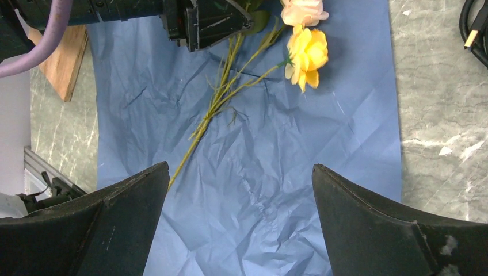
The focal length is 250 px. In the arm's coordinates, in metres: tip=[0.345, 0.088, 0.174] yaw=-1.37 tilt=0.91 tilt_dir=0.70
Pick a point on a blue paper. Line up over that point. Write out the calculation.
Blue paper: pixel (239, 226)
Spot straight below the gripper: (319, 141)
Error right in the picture ≈ -0.107 m
Error up in the picture ≈ -0.127 m
Picture right, in the arm's axes = (cos(yaw), sin(yaw)) = (cos(-1.37), sin(-1.37)) = (0.199, -0.980)
Picture up, in the arm's axes = (-sin(yaw), cos(yaw)) = (0.980, 0.199)
Move = error right × picture right + error up × picture up = -0.107 × (0.199, -0.980) + (-0.127) × (0.980, 0.199) = (-0.146, 0.080) m
Goal = tip + move = (0.345, 0.088) + (-0.146, 0.080) = (0.199, 0.168) m
Distance to move = √((-0.146)² + 0.080²) = 0.166 m
Lined up before moving (within 0.02 m)? 0.166 ≥ 0.02, so no
